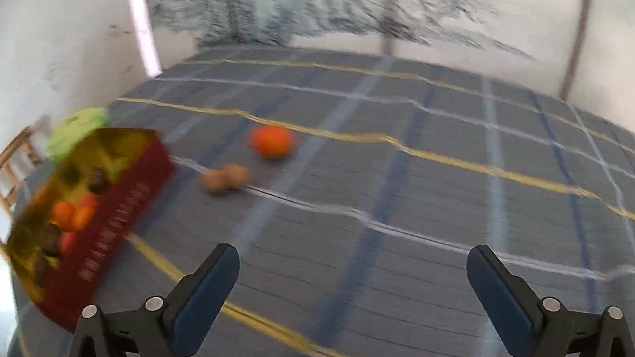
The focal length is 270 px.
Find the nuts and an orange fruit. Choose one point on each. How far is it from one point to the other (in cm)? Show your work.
Nuts: pixel (230, 177), depth ≈ 23.3 cm
Orange fruit: pixel (272, 141), depth ≈ 26.2 cm
Offset in the image plane ≈ 4.9 cm
Depth offset = 26.2 - 23.3 = 2.9 cm
Total distance = √(offset in the image plane² + depth offset²) = √(4.9² + 2.9²) = 5.7 cm
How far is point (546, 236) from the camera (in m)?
0.20
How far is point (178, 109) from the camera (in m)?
0.38
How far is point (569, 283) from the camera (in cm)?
15.5
